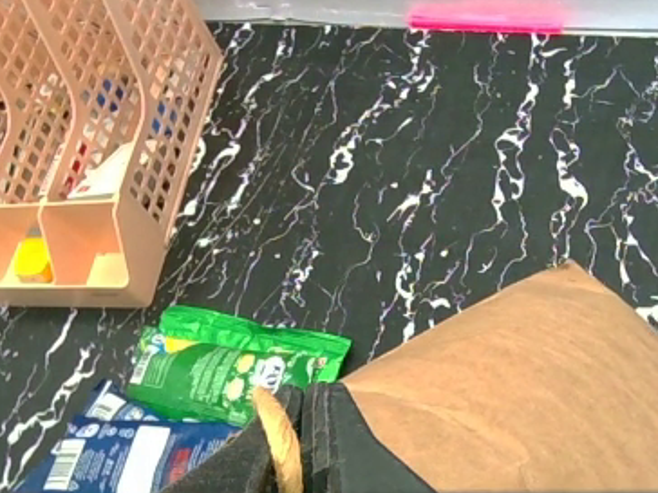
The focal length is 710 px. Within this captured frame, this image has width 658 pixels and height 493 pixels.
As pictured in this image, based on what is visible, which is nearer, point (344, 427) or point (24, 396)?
point (344, 427)

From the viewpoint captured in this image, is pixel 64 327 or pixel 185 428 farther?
pixel 64 327

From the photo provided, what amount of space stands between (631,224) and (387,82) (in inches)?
11.26

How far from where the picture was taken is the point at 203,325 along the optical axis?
626 mm

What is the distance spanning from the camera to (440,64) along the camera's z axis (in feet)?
2.37

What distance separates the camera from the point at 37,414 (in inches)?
25.51

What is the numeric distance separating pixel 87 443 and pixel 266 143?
1.147 feet

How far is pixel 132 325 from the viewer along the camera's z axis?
2.192 feet

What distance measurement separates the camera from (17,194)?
0.76 metres

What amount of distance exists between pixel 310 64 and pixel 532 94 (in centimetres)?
24.2

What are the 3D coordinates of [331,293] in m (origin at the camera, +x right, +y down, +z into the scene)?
(0.002, 0.042, 0.619)

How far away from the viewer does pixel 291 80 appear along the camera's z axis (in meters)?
0.78

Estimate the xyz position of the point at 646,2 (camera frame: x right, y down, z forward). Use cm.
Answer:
(28.9, -22.1, 65.9)

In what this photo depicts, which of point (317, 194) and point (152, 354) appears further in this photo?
point (317, 194)

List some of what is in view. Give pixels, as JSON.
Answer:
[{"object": "bag", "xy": [615, 452]}]

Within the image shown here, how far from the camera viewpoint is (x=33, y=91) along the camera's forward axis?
783 millimetres

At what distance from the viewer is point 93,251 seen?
707 millimetres

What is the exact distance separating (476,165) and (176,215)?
29.9cm
